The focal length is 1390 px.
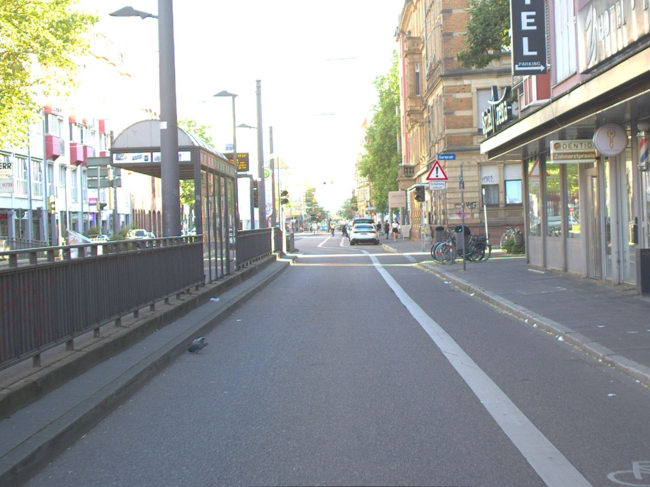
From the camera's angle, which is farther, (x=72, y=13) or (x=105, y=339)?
(x=72, y=13)

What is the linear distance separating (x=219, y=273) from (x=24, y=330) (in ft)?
52.2

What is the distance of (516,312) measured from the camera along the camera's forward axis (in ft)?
75.7

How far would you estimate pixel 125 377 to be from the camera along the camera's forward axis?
1247 centimetres

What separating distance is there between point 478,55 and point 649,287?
31.1 m

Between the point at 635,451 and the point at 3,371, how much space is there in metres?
4.44

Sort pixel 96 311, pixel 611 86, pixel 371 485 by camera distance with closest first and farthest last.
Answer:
1. pixel 371 485
2. pixel 96 311
3. pixel 611 86

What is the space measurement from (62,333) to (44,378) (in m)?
1.27

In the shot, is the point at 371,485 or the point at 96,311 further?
the point at 96,311

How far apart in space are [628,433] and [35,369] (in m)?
4.81

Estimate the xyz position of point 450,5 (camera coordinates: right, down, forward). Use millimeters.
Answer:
(6347, -11991, 70223)

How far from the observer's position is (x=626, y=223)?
2594cm

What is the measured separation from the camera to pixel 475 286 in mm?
31400

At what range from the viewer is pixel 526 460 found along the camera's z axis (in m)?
8.88

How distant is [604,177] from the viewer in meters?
28.0

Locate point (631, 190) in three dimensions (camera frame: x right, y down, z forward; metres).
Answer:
(5.65, -0.97, 25.61)

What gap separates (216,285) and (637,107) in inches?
321

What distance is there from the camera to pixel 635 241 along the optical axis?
2583 centimetres

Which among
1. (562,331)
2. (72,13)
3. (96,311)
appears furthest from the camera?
(72,13)

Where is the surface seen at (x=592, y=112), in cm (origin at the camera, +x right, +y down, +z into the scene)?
(466, -228, 2416)

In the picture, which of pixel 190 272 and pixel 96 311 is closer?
pixel 96 311

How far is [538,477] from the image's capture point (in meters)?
8.22

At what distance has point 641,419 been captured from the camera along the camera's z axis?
10545mm
